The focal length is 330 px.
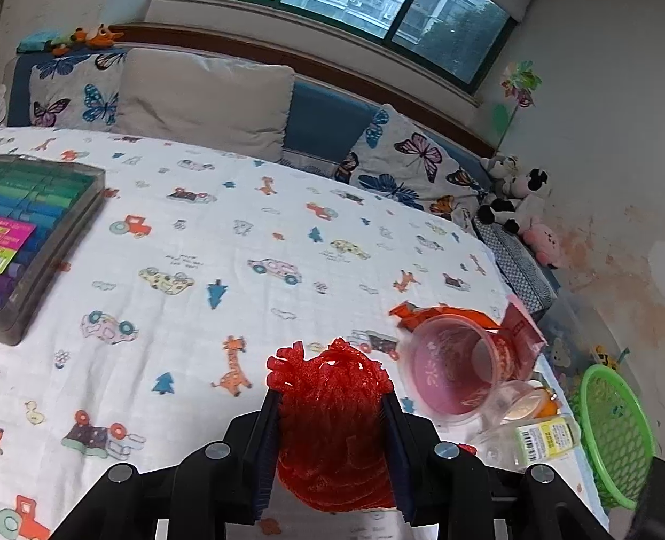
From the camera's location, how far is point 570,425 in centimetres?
24.4

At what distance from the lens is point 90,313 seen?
0.203 m

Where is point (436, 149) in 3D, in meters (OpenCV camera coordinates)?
(0.397, -0.474, 1.172)

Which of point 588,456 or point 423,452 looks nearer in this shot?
point 423,452

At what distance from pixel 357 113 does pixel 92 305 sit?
1131 mm

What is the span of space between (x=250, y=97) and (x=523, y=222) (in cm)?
113.7

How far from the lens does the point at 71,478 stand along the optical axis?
115 mm

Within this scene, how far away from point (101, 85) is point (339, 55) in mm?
1236

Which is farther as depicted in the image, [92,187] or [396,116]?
[396,116]

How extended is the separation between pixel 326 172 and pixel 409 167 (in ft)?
1.018

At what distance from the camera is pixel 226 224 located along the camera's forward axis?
1.122 ft

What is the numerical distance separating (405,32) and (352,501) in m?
2.181

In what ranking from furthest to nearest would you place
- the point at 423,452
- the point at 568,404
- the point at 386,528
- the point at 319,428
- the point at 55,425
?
1. the point at 568,404
2. the point at 386,528
3. the point at 55,425
4. the point at 319,428
5. the point at 423,452

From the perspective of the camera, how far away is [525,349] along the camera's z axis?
271 mm

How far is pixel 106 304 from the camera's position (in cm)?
21.5

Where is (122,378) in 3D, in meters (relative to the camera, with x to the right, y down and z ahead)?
(-0.143, 0.069, 0.180)

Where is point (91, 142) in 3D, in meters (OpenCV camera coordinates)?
(-0.353, -0.203, 0.366)

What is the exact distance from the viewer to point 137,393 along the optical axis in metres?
0.178

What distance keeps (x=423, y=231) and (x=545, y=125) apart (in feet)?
4.427

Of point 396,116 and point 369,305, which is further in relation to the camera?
point 396,116

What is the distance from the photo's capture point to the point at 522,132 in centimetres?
141.8

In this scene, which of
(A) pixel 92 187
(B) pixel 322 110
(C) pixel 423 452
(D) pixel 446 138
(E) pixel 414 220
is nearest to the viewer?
(C) pixel 423 452

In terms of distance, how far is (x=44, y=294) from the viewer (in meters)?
0.192
